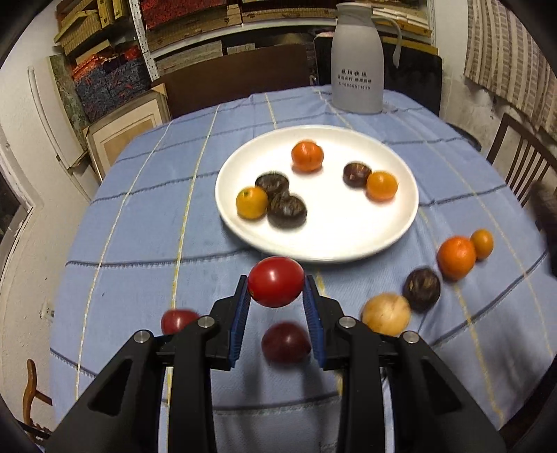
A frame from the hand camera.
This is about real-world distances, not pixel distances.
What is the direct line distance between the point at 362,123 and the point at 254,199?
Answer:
The straight-line distance between the point at 362,123 and the point at 254,199 is 34.6 cm.
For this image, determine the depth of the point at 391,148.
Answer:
The camera's distance to the point at 391,148 comes out to 33.4 cm.
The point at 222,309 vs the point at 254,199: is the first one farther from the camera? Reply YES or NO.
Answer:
NO
